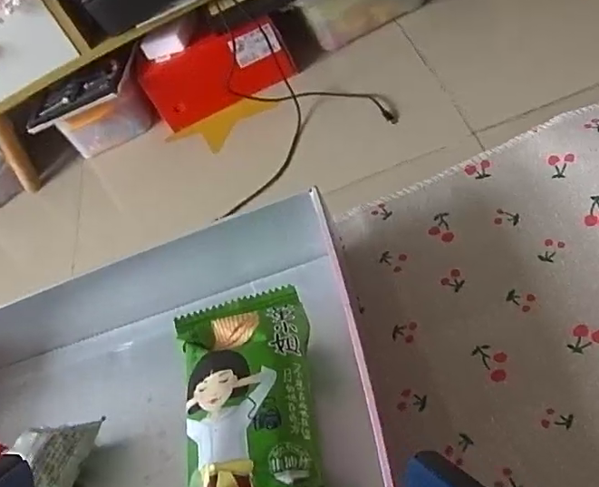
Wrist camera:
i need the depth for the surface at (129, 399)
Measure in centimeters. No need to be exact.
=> The surface at (129, 399) lies at roughly 32 cm from the camera.
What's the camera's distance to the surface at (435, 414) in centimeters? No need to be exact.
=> The surface at (435, 414) has a depth from the camera of 26 cm.
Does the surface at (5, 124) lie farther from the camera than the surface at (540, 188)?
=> Yes.
